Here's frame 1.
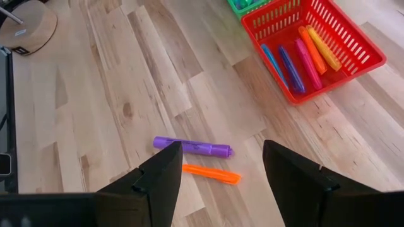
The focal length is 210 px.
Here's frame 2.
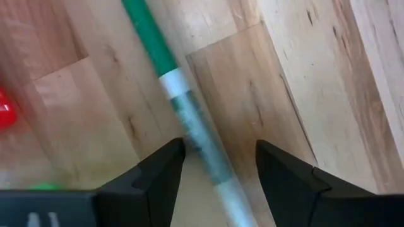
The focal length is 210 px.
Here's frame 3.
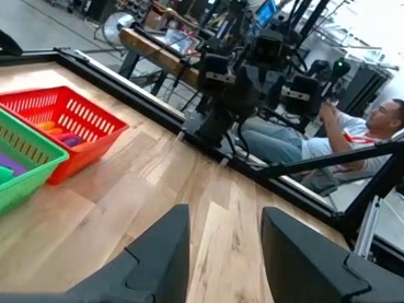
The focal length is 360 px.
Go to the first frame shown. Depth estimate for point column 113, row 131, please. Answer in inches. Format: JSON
{"estimate_in": 14.2}
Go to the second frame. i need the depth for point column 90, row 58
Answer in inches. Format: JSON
{"estimate_in": 3.4}
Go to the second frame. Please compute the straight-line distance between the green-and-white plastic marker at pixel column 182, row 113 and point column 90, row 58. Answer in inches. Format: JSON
{"estimate_in": 1.8}
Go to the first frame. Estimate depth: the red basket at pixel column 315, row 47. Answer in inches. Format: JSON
{"estimate_in": 11.9}
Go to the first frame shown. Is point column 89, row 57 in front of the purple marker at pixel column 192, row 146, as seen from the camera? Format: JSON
{"estimate": false}
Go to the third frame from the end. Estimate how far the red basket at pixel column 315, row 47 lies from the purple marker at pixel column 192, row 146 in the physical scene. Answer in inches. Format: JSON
{"estimate_in": 9.2}
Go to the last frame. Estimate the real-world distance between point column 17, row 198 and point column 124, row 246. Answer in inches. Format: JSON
{"estimate_in": 4.5}
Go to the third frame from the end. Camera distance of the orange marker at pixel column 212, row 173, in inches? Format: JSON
{"estimate_in": 11.2}
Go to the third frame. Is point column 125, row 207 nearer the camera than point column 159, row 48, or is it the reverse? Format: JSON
{"estimate": "point column 125, row 207"}
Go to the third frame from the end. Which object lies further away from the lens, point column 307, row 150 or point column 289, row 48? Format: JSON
{"estimate": "point column 289, row 48"}
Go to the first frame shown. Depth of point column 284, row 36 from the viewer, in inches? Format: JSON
{"estimate_in": 12.8}
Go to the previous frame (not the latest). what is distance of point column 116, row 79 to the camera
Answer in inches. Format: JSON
{"estimate_in": 3.5}
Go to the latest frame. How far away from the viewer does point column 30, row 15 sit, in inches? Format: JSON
{"estimate_in": 159.9}
